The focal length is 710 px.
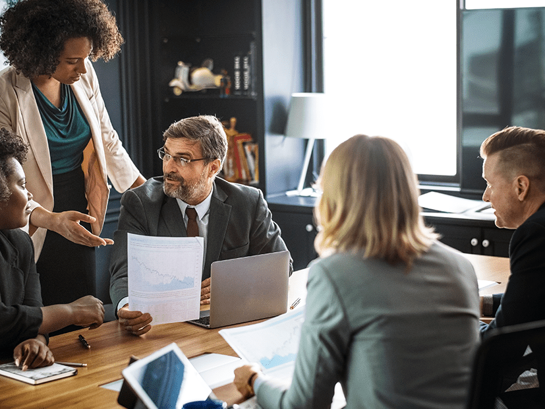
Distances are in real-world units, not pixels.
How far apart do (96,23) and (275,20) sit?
176 cm

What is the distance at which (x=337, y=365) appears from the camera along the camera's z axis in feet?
4.13

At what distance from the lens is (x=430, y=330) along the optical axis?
4.03 ft

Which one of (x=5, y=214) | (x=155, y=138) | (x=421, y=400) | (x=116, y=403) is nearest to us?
(x=421, y=400)

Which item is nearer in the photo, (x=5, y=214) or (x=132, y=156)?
(x=5, y=214)

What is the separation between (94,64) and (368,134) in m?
3.34

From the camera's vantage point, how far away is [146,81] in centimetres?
468

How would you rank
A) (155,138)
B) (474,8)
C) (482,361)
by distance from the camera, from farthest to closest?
(155,138) → (474,8) → (482,361)

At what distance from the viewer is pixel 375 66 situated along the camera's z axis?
4.47 metres

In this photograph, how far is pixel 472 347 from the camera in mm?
1274

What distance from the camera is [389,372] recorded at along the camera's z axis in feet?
3.98

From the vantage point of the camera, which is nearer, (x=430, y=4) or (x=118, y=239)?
(x=118, y=239)

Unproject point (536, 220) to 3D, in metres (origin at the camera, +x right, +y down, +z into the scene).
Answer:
(0.65, 0.04, 1.76)

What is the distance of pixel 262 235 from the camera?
8.43 feet

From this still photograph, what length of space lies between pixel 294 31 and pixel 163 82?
93 centimetres

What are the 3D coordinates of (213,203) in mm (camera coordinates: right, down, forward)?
(-206, -3, 2487)

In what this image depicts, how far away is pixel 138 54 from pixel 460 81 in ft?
6.72

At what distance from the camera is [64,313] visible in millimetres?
1918

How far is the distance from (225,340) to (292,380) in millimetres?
527

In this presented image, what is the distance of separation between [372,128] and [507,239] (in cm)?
136

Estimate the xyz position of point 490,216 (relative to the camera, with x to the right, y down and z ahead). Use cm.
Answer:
(108, 6, 353)

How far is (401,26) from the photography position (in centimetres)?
433

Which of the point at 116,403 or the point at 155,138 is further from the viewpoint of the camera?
the point at 155,138
